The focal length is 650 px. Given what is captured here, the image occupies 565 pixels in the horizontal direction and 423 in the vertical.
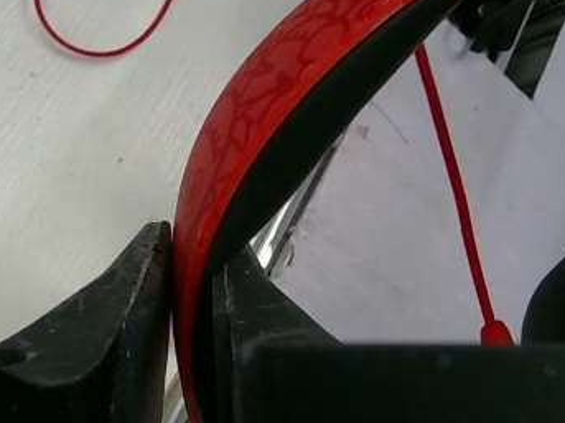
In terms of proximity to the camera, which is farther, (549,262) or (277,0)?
(549,262)

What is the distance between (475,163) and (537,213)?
0.069 metres

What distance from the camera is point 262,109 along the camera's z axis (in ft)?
0.343

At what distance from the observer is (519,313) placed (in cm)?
48.9

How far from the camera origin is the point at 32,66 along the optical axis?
33.3cm

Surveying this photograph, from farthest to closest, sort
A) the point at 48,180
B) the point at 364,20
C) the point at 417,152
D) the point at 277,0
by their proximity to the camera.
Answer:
the point at 417,152 → the point at 277,0 → the point at 48,180 → the point at 364,20

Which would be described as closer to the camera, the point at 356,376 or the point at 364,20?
the point at 356,376

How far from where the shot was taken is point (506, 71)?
1.654 feet

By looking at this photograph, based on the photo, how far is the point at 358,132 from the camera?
428 millimetres

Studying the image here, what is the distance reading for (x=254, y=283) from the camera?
10.3 cm

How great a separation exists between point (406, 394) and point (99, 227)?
0.330 metres

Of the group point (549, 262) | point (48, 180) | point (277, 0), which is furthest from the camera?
point (549, 262)

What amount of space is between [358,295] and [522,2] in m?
0.262

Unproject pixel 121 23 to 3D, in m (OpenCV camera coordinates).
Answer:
(-0.092, -0.108, 0.357)

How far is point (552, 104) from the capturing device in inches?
20.41

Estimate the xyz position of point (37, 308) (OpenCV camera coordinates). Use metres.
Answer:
(-0.128, 0.051, 0.330)

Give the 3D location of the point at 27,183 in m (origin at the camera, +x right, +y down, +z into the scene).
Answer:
(-0.135, -0.015, 0.329)

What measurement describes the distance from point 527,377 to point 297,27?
0.275 feet

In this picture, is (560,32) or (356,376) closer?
(356,376)

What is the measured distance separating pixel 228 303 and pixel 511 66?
0.469 meters

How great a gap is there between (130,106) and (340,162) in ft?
0.459

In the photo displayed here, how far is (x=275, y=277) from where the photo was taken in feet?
1.290

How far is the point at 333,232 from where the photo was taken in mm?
415
